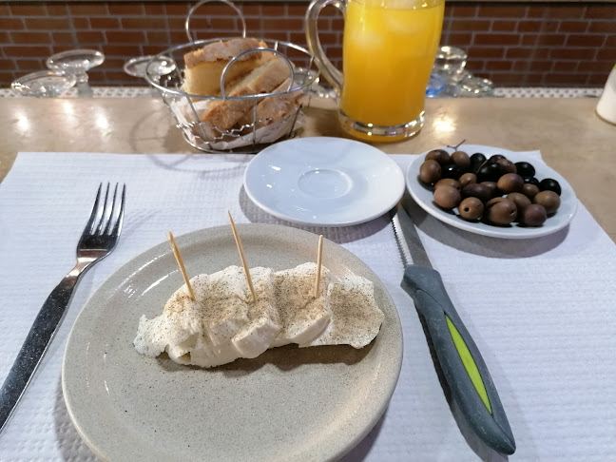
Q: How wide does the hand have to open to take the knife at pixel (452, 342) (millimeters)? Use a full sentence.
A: The real-world width of the knife at pixel (452, 342) is close to 23 mm.
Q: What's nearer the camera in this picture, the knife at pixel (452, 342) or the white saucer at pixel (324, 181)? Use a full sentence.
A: Of the knife at pixel (452, 342) and the white saucer at pixel (324, 181), the lower depth value goes to the knife.
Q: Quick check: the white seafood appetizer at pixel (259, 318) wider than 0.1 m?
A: No.
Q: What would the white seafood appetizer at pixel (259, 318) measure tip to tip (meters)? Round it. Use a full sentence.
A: The longest visible dimension of the white seafood appetizer at pixel (259, 318) is 0.15 m.
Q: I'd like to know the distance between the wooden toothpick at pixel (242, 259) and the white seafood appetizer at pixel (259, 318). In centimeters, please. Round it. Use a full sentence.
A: In the real scene, the wooden toothpick at pixel (242, 259) and the white seafood appetizer at pixel (259, 318) are separated by 4 cm, point to point.
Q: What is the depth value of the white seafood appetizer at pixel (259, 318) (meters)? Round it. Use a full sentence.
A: The range from the camera to the white seafood appetizer at pixel (259, 318) is 0.37 m.
